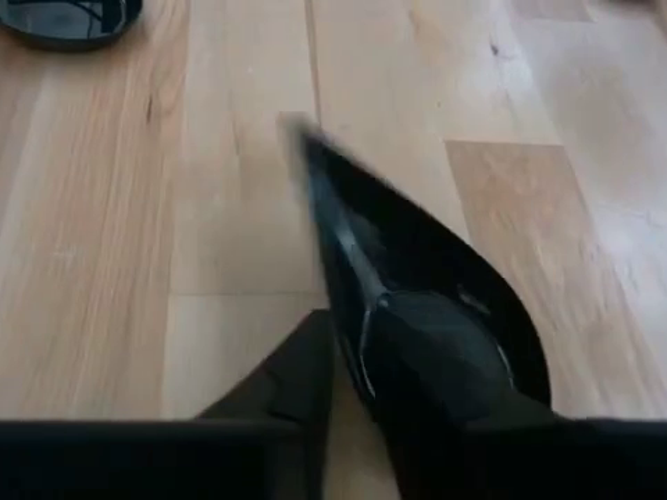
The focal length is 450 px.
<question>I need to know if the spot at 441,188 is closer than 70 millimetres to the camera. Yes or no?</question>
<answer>No.</answer>
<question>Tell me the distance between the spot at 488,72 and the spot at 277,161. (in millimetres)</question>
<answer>A straight line from the spot at 488,72 to the spot at 277,161 would be 97 millimetres long.</answer>
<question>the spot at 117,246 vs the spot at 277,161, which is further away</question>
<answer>Of the spot at 117,246 and the spot at 277,161, the more distant from the viewpoint is the spot at 277,161.</answer>
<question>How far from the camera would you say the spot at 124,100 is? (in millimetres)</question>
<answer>The spot at 124,100 appears at a camera distance of 139 millimetres.</answer>
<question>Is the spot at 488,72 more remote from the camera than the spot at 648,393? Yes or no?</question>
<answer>Yes.</answer>
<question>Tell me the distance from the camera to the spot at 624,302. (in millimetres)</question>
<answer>The distance between the camera and the spot at 624,302 comes out to 138 millimetres.</answer>
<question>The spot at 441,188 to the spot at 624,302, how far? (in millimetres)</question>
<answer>As the crow flies, the spot at 441,188 to the spot at 624,302 is 64 millimetres.</answer>
